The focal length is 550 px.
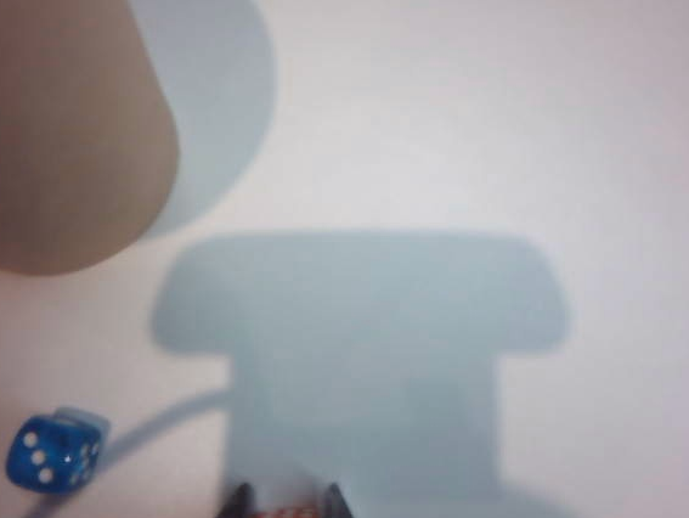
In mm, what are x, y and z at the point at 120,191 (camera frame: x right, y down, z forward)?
(-39, -12, 97)

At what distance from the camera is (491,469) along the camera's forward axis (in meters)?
0.110

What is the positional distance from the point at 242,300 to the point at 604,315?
0.250 feet

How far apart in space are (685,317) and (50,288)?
134 millimetres

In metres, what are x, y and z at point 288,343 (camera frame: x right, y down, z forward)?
(-0.012, 0.018, 0.114)

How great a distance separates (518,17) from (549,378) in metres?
0.083

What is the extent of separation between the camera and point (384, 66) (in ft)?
0.422

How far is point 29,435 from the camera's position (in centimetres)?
10.0

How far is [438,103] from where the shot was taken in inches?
5.00

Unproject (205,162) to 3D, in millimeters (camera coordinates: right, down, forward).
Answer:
(-31, -21, 123)

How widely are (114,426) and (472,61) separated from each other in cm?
11.1

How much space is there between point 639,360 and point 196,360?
0.091m

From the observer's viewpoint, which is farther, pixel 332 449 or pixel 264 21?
pixel 264 21

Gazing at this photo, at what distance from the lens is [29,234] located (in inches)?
3.48

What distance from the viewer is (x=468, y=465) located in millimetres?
110

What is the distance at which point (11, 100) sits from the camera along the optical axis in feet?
0.200

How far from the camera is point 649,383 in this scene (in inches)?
4.48

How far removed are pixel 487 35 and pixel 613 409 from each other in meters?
0.087

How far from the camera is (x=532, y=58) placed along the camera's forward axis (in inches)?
5.11
